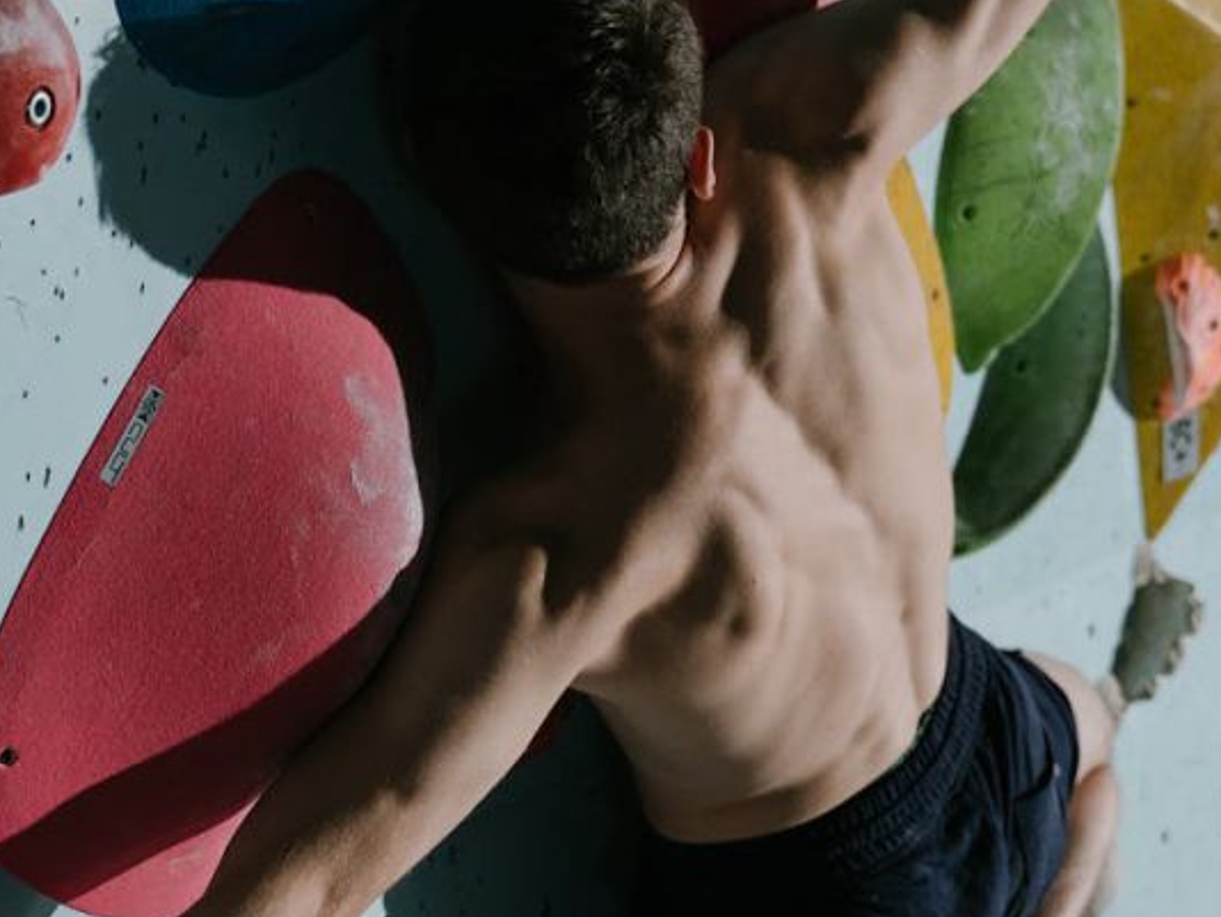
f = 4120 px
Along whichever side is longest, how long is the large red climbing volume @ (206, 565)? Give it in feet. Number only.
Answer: 2
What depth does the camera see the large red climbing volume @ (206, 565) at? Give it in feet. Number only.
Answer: 10
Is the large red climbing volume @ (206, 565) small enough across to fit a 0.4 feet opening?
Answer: No
